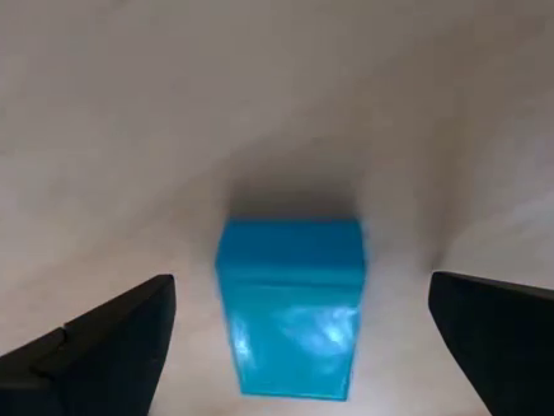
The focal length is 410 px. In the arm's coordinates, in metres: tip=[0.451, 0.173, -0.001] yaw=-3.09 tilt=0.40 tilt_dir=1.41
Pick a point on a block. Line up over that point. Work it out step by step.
Block: pixel (290, 307)
Spot straight below the gripper: (309, 293)
Error right in the image ≈ -0.005 m
Error up in the image ≈ 0.009 m (measured parallel to the ground, though from here the point appears below the landing spot)
Image right, in the arm's axes = (cos(yaw), sin(yaw)) = (cos(-3.09), sin(-3.09)) = (-0.999, -0.052)
Image up, in the arm's axes = (-sin(yaw), cos(yaw)) = (0.052, -0.999)
Move = error right × image right + error up × image up = -0.005 × (-0.999, -0.052) + 0.009 × (0.052, -0.999) = (0.005, -0.009) m
Goal = tip + move = (0.451, 0.173) + (0.005, -0.009) = (0.456, 0.164) m
Length of the move = √(0.005² + (-0.009)²) = 0.010 m
Lined up already (within 0.02 m)? 0.010 < 0.02, so yes
